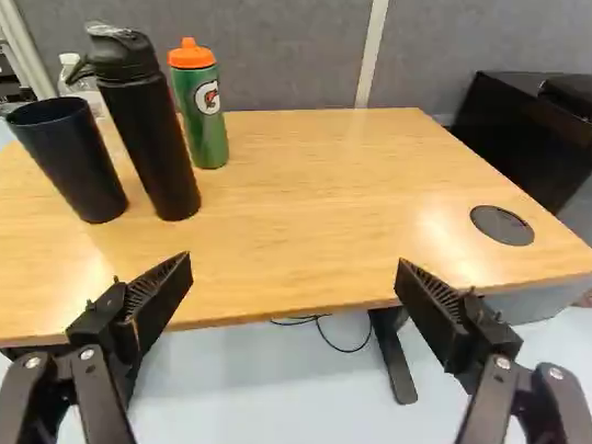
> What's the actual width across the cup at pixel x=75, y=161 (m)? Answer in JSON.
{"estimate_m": 0.085}
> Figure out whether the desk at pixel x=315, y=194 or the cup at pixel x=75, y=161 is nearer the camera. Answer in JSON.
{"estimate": "cup"}
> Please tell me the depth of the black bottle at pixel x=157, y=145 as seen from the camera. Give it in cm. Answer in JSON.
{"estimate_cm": 33.2}
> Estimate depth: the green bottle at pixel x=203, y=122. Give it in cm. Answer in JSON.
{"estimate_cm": 46.2}
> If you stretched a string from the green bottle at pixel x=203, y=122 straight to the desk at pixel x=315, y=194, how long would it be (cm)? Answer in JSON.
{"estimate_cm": 23.6}
